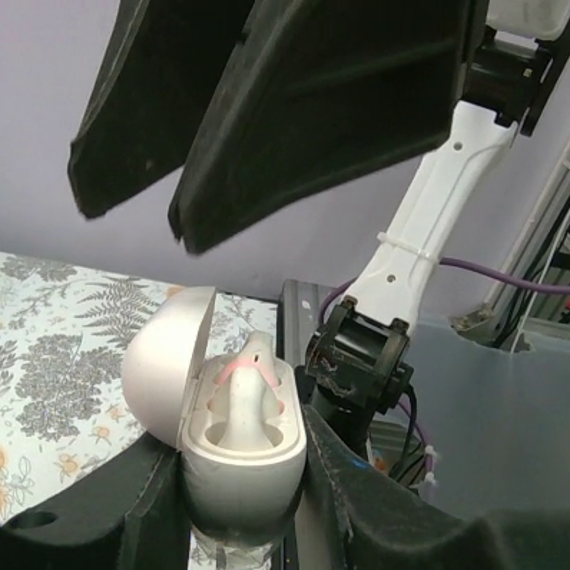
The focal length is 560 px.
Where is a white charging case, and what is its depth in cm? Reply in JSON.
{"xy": [237, 430], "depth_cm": 10.2}
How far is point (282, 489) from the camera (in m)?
0.103
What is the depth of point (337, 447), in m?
0.108
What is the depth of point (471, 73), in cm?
44.0
